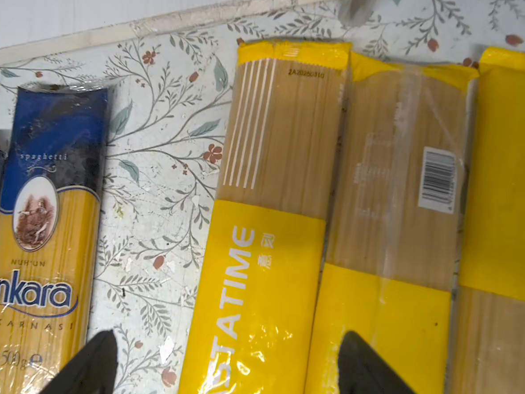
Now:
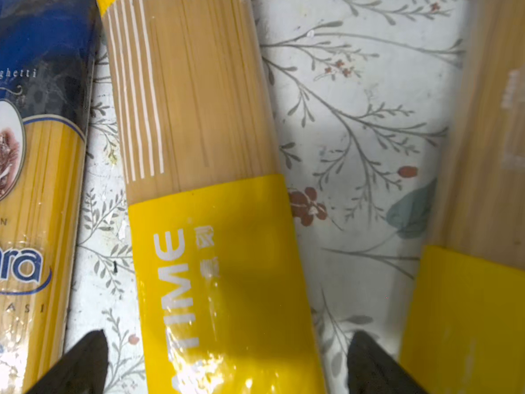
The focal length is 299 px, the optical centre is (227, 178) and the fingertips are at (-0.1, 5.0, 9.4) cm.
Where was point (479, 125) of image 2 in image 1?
[345, 192]
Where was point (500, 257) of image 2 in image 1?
[357, 267]
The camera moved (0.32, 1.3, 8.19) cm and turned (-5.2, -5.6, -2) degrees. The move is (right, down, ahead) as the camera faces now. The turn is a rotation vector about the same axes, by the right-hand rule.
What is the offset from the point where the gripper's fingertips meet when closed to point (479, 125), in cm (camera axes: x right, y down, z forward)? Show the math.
Match in image 1: (345, 192)
Lens distortion: small
Corrected for the turn = (345, 192) rotated by (5.2, 5.6, 2) degrees = (380, 170)
Shift in x = 380 - 479 = -99 px
Pixels from centre = 380 - 227 = 153 px
Depth = (focal length * move right - pixels from centre * move ahead) / shift = (299 * 0.32 - 153 * 8.19) / (-99) = (95.68 - 1253.07) / (-99) = -1157.39 / (-99) = 11.7 cm
Right of the camera: about 10.0 cm
Down from the camera: about -1.9 cm
From the fingertips = (right, down, depth) - fingertips = (10.0, -1.9, 11.7) - (-0.1, 5.0, 9.4) = (10.1, -6.9, 2.3) cm
Is that point where the fingertips would close? no
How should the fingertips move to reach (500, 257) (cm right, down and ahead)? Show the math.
Match in image 1: (357, 267)
Lens distortion: small
Corrected for the turn = (357, 267) rotated by (5.2, 5.6, 2) degrees = (387, 247)
Shift in x = 387 - 500 = -113 px
Pixels from centre = 387 - 227 = 160 px
Depth = (focal length * move right - pixels from centre * move ahead) / shift = (299 * 0.32 - 160 * 8.19) / (-113) = (95.68 - 1310.4) / (-113) = -1214.72 / (-113) = 10.7 cm
Right of the camera = (x - centre x) * depth / focal length = (500 - 227) * 10.7 / 299 = 9.8 cm
Down from the camera = (y - centre y) * depth / focal length = (257 - 178) * 10.7 / 299 = 2.8 cm
From the fingertips = (right, down, depth) - fingertips = (9.8, 2.8, 10.7) - (-0.1, 5.0, 9.4) = (9.9, -2.2, 1.3) cm
Is that point where the fingertips would close? no
